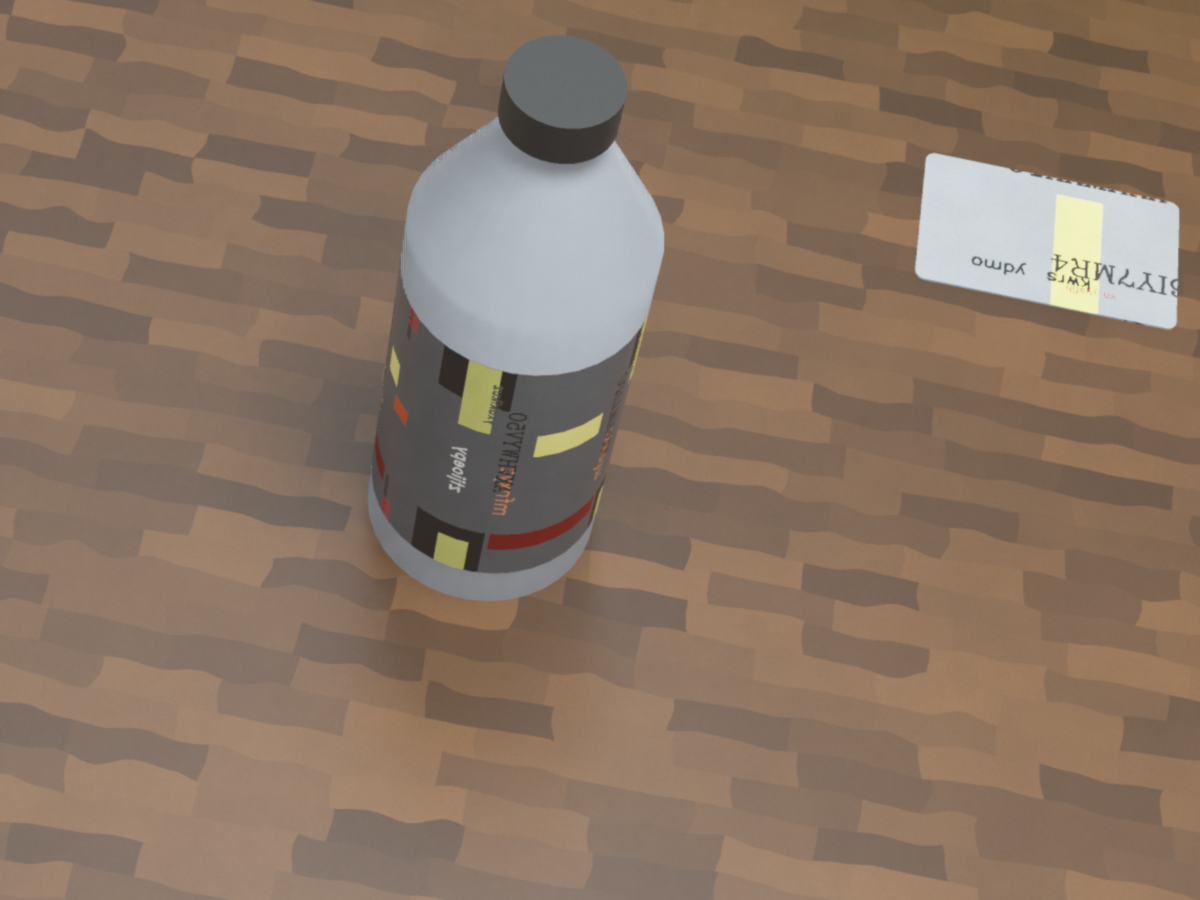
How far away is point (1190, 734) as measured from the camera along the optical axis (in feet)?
2.68

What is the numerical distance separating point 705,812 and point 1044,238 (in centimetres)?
24.7

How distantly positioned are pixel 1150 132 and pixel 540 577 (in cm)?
28.9

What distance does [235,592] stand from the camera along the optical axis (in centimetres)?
79.7

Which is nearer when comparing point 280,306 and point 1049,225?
point 280,306

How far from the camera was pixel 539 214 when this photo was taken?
689 mm

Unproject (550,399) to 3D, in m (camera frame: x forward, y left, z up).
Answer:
(0.728, 0.013, 0.013)

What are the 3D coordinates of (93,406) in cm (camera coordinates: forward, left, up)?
(82.6, 14.9, 1.3)

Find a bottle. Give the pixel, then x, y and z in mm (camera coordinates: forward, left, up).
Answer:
(515, 333), at (704, 21, 29)

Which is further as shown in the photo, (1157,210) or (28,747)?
(1157,210)

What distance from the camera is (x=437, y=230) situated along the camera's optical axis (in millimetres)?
705

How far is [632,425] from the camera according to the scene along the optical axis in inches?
33.50

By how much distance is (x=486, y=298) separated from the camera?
2.300 feet

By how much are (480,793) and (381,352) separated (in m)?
0.15

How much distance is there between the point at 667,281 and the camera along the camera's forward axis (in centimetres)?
88.5

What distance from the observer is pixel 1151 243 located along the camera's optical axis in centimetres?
92.2

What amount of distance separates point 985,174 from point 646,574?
0.20 meters
